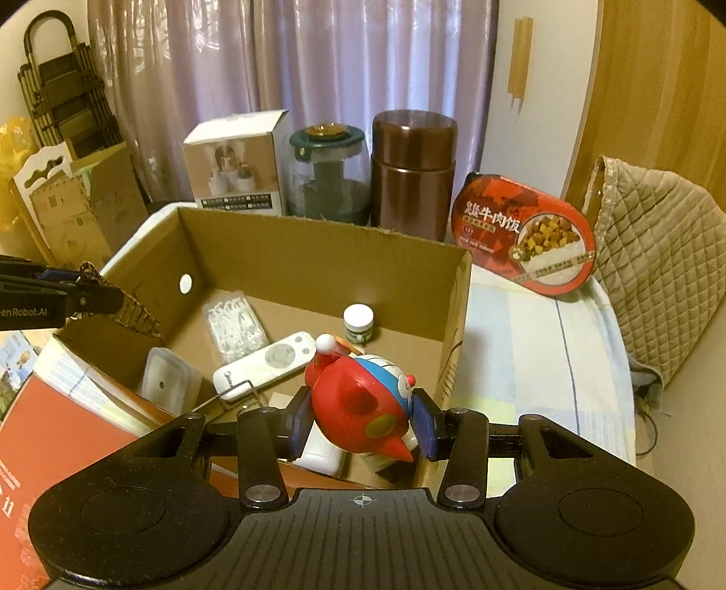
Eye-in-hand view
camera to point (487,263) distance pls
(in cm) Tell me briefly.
Looking through the camera, point (487,263) is about 44.8 centimetres away.
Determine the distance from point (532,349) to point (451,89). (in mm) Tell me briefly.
Taking depth into account, point (532,349) and point (451,89) are 1106 millimetres apart.
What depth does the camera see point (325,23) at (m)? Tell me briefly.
Point (325,23) lies at roughly 0.900 metres from the camera.
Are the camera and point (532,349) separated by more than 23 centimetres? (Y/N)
Y
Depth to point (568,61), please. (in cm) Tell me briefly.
The camera sees point (568,61) at a depth of 36.0 centimetres.
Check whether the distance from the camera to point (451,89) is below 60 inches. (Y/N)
Y
